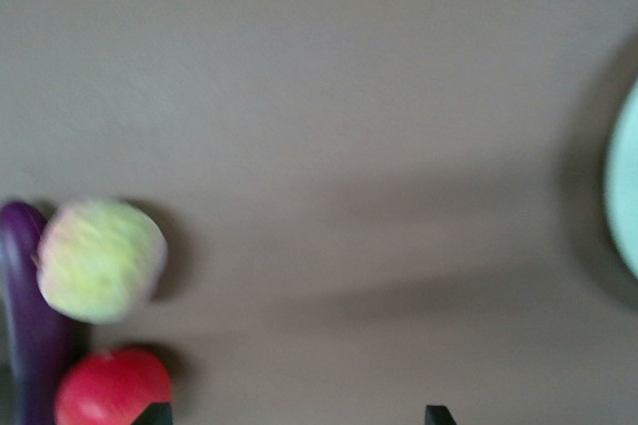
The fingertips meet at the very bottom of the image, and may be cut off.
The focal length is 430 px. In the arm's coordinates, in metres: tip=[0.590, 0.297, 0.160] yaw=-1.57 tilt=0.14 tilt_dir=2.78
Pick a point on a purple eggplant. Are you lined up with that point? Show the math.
Purple eggplant: pixel (40, 334)
Spot straight below the gripper: (324, 286)
Error right in the picture ≈ -0.198 m
Error up in the picture ≈ -0.026 m
Picture right, in the arm's axes = (cos(yaw), sin(yaw)) = (cos(-1.57), sin(-1.57)) = (0.001, -1.000)
Picture up, in the arm's axes = (-sin(yaw), cos(yaw)) = (1.000, 0.001)
Move = error right * picture right + error up * picture up = -0.198 * (0.001, -1.000) + (-0.026) * (1.000, 0.001) = (-0.026, 0.198) m
New position = tip + move = (0.590, 0.297) + (-0.026, 0.198) = (0.564, 0.495) m
Distance to move = sqrt((-0.026)^2 + 0.198^2) = 0.200 m
Lined up (within 0.02 m)? 0.200 >= 0.02, so no
